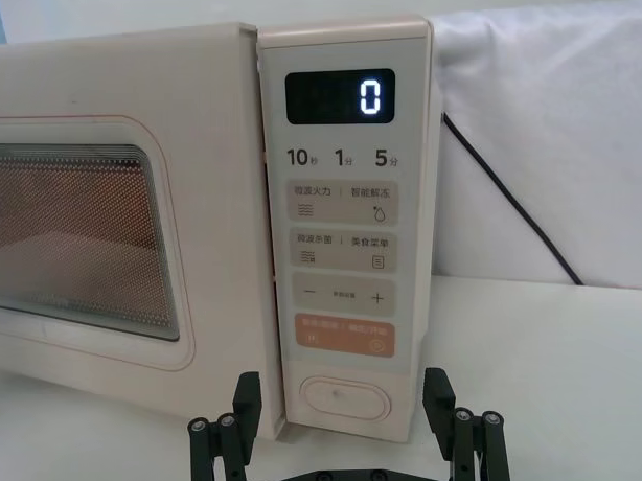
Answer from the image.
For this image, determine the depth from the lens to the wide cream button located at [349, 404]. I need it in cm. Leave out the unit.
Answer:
25.3
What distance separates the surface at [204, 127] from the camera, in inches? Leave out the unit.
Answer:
8.6
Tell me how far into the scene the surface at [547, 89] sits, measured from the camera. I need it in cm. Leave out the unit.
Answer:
41.7
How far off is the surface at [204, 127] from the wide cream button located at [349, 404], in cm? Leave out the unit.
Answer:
18.3
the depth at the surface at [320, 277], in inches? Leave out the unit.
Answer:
9.0
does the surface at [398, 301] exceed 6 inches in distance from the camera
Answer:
yes
